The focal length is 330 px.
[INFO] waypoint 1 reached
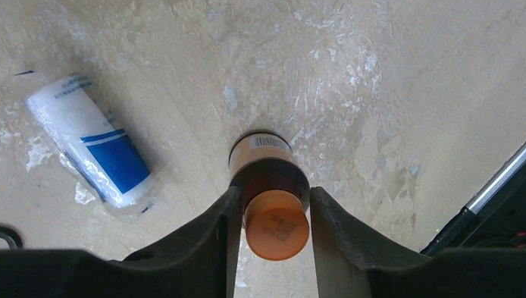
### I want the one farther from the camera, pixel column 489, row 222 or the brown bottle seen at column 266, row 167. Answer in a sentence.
The more distant is pixel column 489, row 222.

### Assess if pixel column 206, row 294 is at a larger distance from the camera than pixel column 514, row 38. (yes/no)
No

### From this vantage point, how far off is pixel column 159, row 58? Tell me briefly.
21.1 cm.

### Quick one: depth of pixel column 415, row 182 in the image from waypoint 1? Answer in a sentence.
The camera is 25.3 cm from pixel column 415, row 182 in the image from waypoint 1.

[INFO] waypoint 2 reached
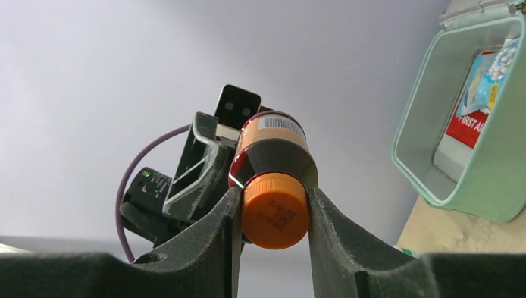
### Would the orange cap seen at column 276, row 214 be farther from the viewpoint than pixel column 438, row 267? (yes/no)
Yes

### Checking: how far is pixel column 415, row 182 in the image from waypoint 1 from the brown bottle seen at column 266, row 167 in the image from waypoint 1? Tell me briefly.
Close to 15.1 cm.

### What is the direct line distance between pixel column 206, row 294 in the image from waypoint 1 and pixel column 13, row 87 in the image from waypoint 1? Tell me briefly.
About 20.4 cm apart.

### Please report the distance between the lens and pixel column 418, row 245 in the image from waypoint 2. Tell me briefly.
Somewhere near 56.1 cm.

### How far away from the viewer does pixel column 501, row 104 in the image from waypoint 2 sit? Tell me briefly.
Depth: 31.5 cm.

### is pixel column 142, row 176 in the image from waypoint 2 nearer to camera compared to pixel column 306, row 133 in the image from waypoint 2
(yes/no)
Yes

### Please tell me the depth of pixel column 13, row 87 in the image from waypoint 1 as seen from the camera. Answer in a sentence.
The depth is 20.8 cm.

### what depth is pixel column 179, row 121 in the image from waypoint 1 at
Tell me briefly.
Looks like 22.3 cm.

